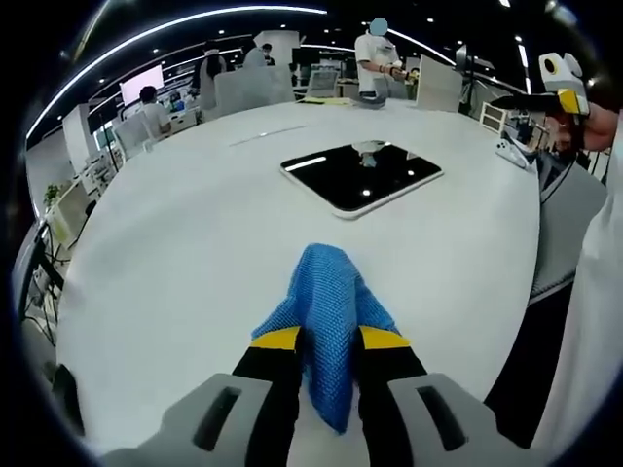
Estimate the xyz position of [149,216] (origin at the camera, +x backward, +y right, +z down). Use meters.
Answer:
(-0.231, -0.269, -0.033)

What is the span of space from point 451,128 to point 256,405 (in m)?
0.914

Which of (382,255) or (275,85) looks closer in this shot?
(382,255)

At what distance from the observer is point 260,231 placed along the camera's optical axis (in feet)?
0.660

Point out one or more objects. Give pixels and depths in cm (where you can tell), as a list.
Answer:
- mirror [361, 176]
- cloth [329, 321]: 10.1 cm

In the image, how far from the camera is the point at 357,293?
0.431 feet

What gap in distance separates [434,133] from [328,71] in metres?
2.450

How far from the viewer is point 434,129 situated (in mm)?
544

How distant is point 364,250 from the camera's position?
181 mm

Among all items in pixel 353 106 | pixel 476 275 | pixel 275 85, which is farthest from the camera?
pixel 275 85

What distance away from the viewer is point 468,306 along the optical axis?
0.133m

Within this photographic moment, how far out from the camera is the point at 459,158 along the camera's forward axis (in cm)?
36.7

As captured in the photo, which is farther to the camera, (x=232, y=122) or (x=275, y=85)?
(x=275, y=85)

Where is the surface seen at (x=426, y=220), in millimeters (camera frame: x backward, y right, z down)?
(-210, 116, -20)

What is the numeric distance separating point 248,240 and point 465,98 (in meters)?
2.346

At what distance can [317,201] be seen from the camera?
0.233m

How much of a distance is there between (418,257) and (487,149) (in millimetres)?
641

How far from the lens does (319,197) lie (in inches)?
9.09
